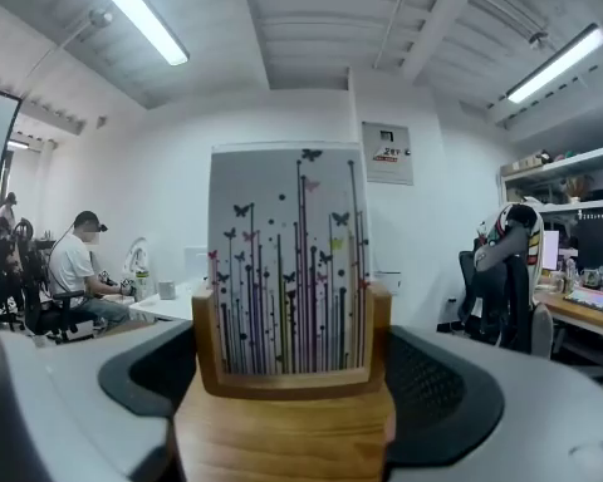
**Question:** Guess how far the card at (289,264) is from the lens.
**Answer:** 96 mm

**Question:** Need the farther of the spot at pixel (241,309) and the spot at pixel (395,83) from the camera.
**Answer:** The spot at pixel (395,83)

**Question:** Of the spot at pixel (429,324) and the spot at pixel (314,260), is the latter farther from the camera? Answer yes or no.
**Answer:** No

